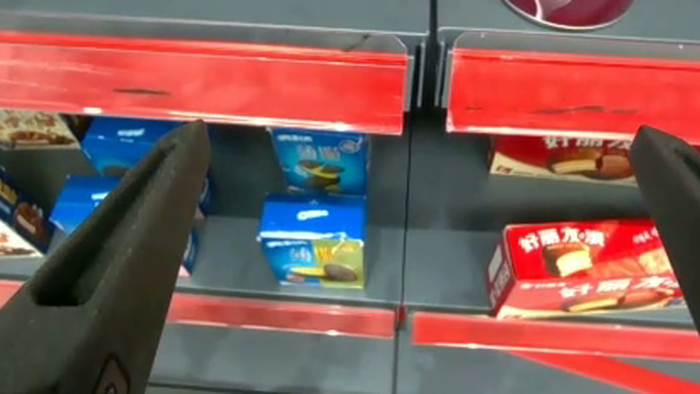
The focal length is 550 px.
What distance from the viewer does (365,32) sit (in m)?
0.24

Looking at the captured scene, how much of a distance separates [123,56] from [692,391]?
912 mm

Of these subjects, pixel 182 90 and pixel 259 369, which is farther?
pixel 259 369

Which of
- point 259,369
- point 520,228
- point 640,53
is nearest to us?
point 640,53

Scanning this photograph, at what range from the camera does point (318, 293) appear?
582mm

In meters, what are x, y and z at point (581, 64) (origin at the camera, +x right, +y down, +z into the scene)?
(0.100, -0.057, 0.228)

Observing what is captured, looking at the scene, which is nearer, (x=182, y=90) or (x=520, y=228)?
(x=182, y=90)

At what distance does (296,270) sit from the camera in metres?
0.55

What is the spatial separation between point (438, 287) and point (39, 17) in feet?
1.45

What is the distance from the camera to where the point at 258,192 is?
637mm

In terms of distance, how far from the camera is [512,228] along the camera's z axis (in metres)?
0.50

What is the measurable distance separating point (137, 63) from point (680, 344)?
580mm

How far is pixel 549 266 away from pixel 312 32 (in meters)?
0.33

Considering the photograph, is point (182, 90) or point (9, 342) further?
point (182, 90)

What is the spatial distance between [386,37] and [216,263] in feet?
1.37

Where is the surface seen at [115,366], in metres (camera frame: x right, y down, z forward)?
(-0.034, 0.024, 0.084)

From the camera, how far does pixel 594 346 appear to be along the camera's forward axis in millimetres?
575

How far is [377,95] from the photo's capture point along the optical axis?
0.25 m

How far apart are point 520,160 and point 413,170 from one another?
12.5cm

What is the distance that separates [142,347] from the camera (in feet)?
0.30

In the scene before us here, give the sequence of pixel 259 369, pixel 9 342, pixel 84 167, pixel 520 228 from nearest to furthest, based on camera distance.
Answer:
pixel 9 342 → pixel 520 228 → pixel 84 167 → pixel 259 369

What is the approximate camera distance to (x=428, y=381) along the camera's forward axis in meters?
0.87

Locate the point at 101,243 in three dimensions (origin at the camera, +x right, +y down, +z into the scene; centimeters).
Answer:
(-4.0, 0.7, 9.1)
